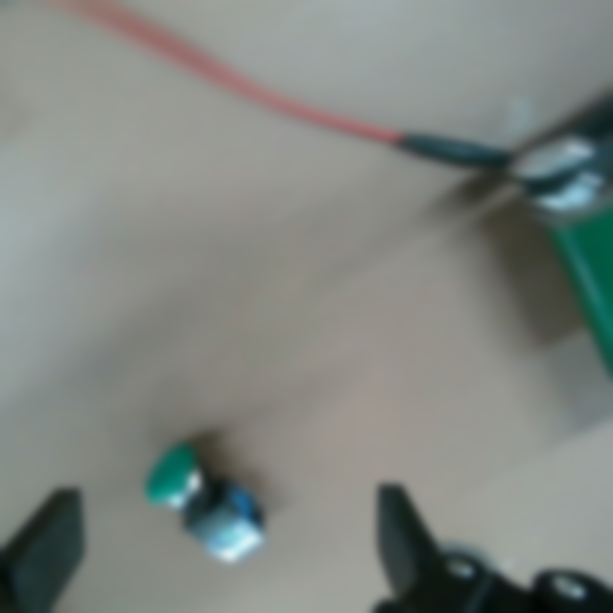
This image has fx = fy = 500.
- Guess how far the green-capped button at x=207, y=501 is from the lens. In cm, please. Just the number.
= 30.8
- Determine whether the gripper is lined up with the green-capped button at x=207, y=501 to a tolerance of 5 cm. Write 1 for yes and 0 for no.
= 0
